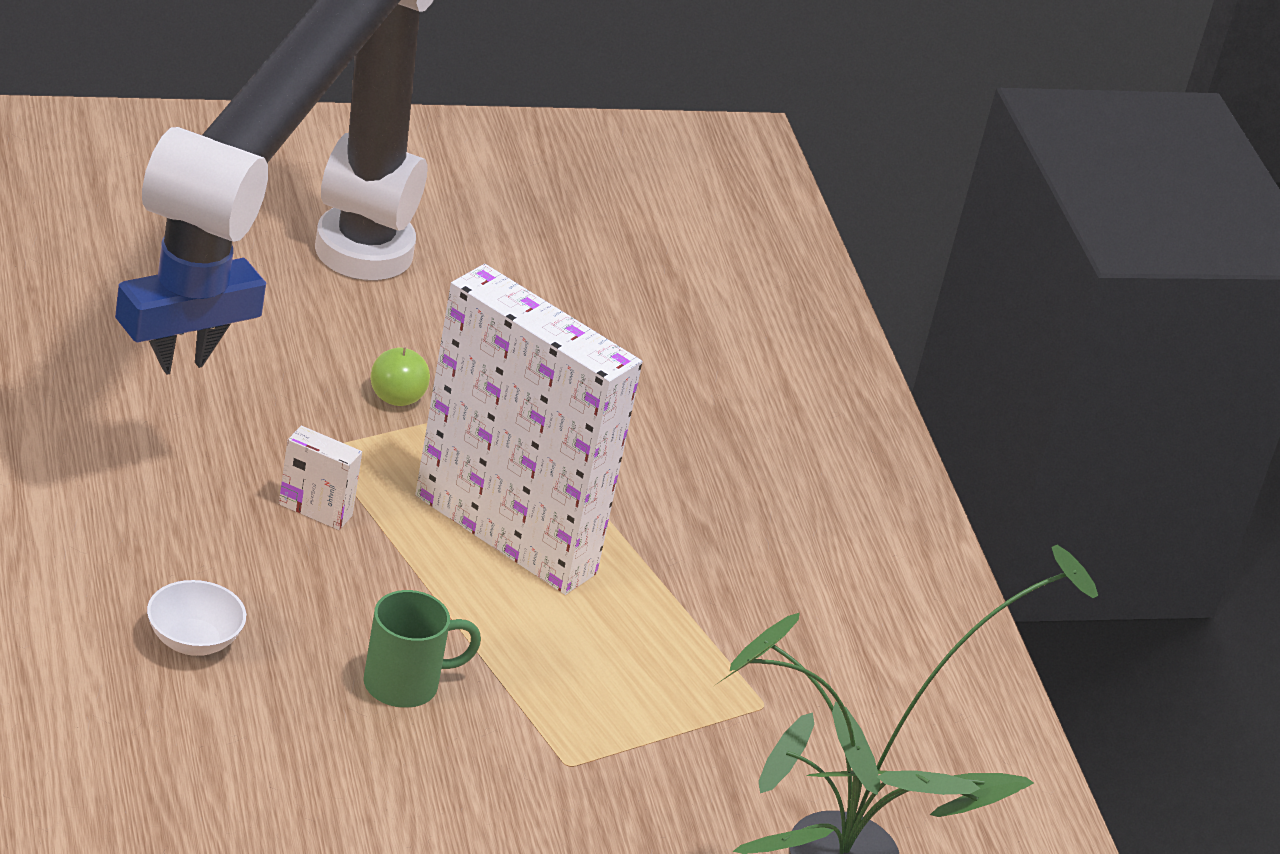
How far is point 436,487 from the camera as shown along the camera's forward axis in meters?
3.489

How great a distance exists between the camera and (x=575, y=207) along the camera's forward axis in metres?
3.995

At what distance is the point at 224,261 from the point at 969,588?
0.866 metres

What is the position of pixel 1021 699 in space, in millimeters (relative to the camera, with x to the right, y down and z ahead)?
(387, 277, 3427)

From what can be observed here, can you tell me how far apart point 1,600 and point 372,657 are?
1.213 ft

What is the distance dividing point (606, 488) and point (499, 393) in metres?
0.143

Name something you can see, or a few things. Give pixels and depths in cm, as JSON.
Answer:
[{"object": "bowl", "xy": [196, 616], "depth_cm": 330.5}]

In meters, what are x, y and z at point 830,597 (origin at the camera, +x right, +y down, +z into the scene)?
(0.198, 0.177, 3.504)

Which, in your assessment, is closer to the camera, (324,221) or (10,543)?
(10,543)

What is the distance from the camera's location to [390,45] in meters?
3.608

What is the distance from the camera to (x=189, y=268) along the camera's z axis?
3260 millimetres

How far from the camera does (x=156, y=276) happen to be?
330.3cm

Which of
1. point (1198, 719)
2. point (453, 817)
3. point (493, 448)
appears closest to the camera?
point (453, 817)

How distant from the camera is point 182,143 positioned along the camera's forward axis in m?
3.217

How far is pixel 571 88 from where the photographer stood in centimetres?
579.2

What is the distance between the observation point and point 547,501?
11.126ft

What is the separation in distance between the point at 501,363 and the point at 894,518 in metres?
0.520

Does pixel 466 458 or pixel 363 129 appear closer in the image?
pixel 466 458
